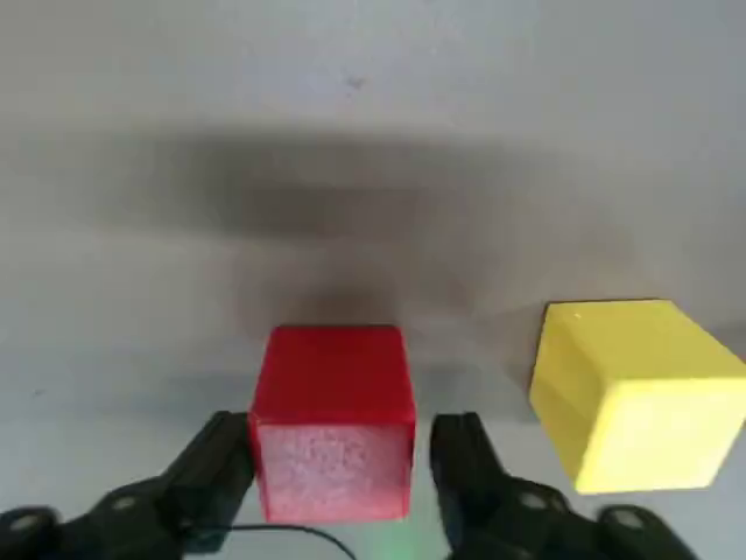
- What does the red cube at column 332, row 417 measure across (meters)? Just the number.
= 0.045
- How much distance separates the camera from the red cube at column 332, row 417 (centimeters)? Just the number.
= 12.4
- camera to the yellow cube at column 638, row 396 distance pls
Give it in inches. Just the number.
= 5.2
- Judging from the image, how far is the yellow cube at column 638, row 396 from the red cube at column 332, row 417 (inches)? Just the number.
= 3.5
